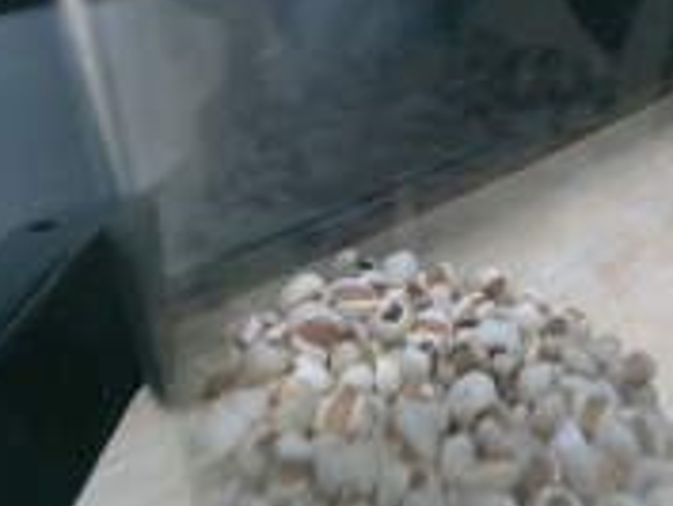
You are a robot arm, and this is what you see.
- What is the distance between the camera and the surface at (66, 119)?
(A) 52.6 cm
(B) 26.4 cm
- B
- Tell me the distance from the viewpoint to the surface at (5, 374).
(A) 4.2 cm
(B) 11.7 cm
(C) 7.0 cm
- C
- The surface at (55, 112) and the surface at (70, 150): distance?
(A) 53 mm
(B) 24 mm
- B
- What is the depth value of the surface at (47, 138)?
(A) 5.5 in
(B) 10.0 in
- B
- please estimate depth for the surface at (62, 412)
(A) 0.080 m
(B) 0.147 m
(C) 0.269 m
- A
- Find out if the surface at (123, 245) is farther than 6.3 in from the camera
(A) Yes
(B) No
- B
